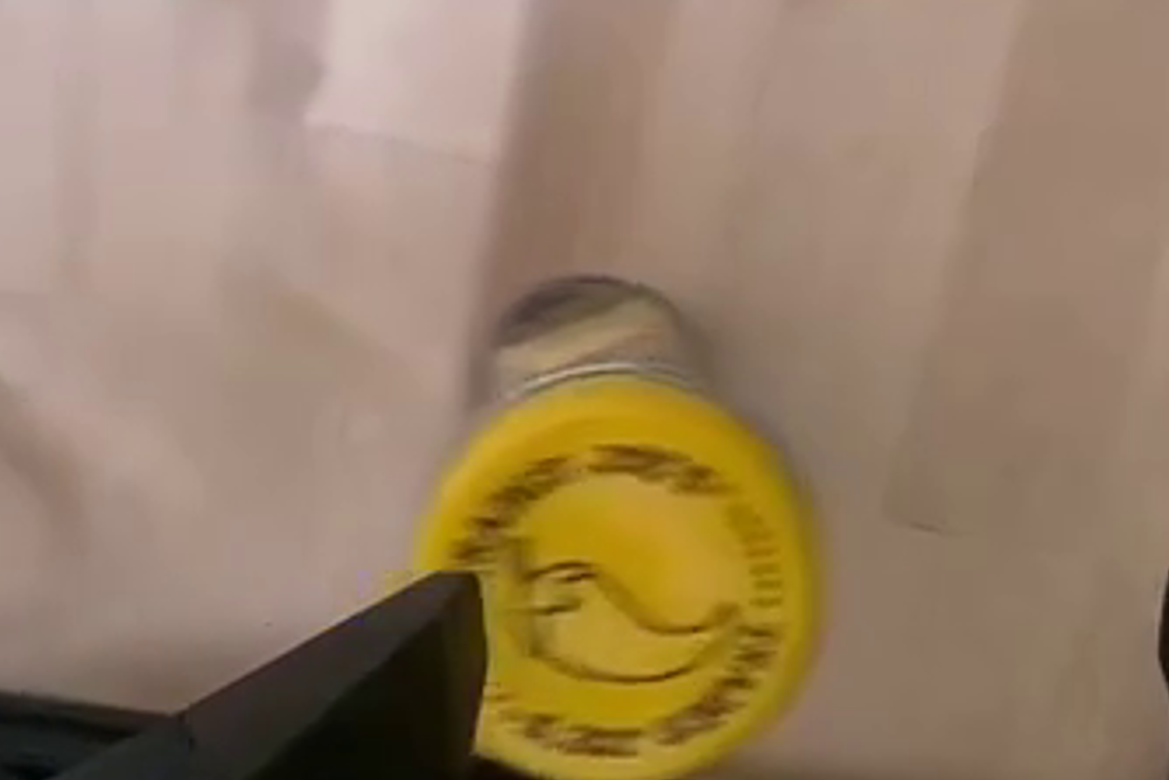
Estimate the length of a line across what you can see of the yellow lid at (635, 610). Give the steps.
True size ≈ 4.7 cm
Edges: (564, 387), (687, 771)
Size in the image = √((687 - 564)² + (771 - 387)²) = 403 px
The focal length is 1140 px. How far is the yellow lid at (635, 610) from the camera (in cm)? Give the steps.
Depth = focal length · true size / size in the image = 1140 · 4.7 / 403 = 13.3 cm
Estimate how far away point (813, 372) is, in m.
0.237
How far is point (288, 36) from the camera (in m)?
0.207
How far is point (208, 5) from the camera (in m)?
0.204
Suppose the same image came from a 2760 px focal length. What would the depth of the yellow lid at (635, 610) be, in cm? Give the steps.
Depth = focal length · true size / size in the image = 2760 · 4.7 / 403 = 32.2 cm
